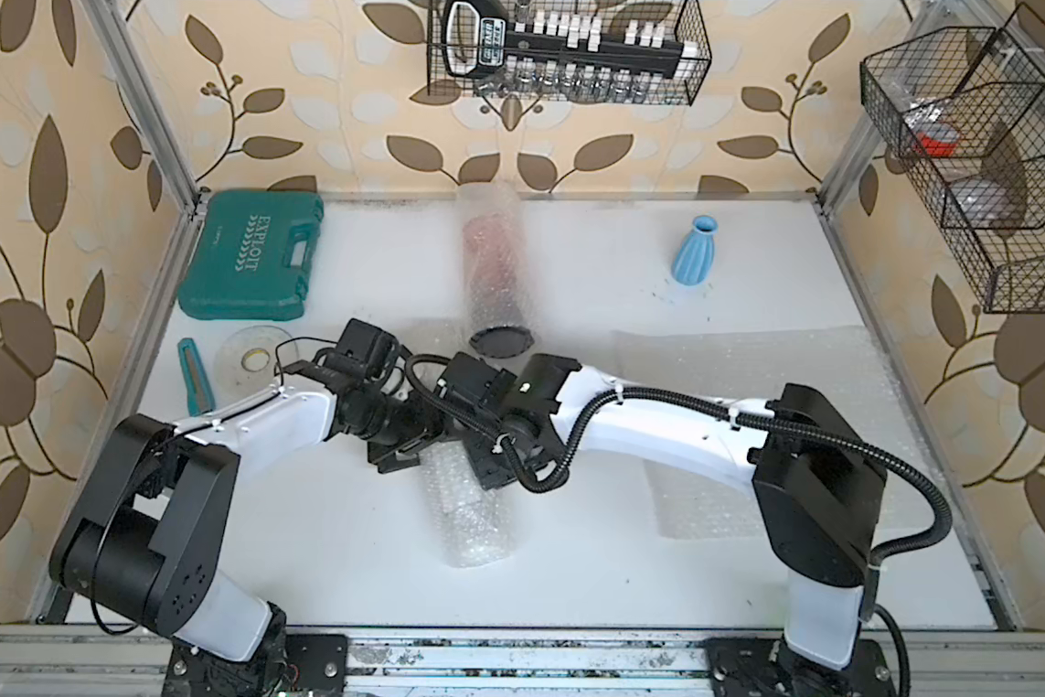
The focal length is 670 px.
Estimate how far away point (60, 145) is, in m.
0.905
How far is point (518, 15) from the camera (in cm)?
82.4
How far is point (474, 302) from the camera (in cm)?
98.4
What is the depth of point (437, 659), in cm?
77.1
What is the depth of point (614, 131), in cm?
115.9
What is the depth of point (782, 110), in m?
1.119
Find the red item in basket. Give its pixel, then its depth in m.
(922, 144), 0.827 m
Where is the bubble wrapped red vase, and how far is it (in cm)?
(493, 224), 105.9 cm
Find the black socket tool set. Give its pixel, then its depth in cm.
(549, 52), 86.2 cm
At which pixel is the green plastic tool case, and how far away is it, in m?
(251, 256), 1.080 m
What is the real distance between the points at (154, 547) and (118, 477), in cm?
5.8
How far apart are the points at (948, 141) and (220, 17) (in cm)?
99.2
